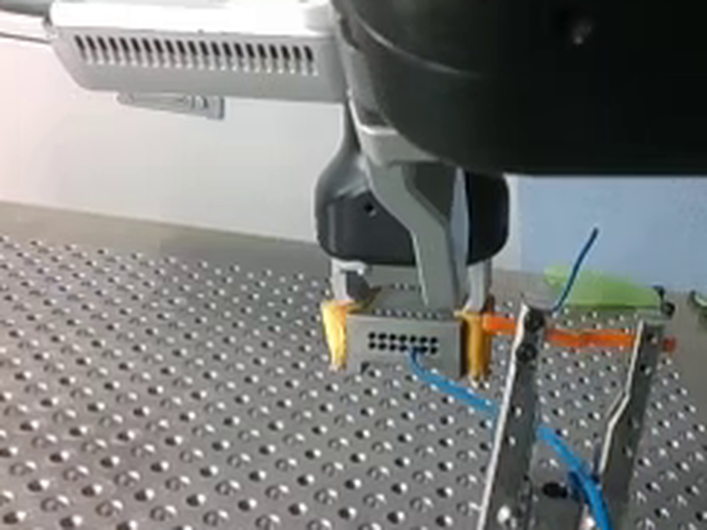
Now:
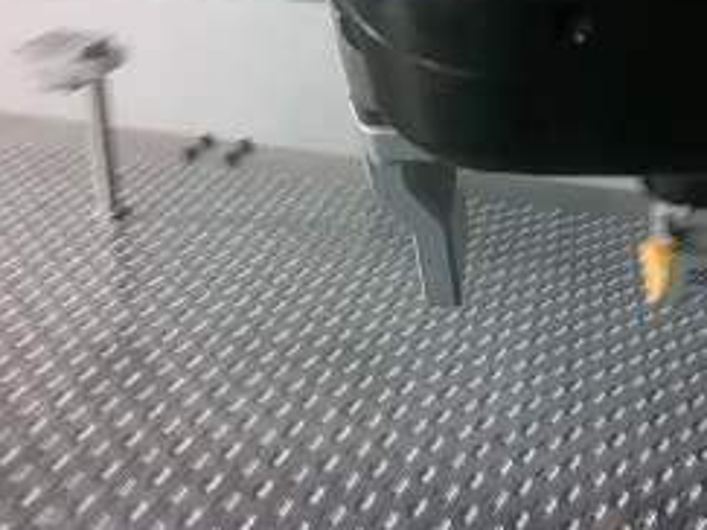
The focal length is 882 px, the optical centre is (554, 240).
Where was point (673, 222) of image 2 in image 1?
[356, 278]
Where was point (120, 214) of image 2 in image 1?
out of view
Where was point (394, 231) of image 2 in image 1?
[97, 296]
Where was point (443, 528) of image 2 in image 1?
out of view
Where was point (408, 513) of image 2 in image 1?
out of view
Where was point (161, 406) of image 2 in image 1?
out of view
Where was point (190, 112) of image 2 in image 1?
out of view
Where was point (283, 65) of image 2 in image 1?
[33, 113]
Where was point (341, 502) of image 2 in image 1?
out of view
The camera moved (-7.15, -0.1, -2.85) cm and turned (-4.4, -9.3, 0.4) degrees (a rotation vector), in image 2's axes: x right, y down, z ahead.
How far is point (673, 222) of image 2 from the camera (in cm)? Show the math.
Match in image 1: (356, 278)
Lens distortion: small
Corrected for the turn = (356, 278) rotated by (4.4, 9.3, -0.4) degrees = (502, 211)
Disparity in x = 502 - 673 = -171 px
Pixels from centre = 502 - 554 = -52 px
Depth = (focal length · move right - pixels from centre · move ahead) / disparity = (882 · (-7.15) - (-52) · (-2.85)) / (-171) = (-6306.3 - 148.2) / (-171) = -6454.5 / (-171) = 37.7 cm
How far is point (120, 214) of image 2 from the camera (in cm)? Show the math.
Match in image 1: out of view, so can't triangulate
Estimated depth ≈ 55.0 cm
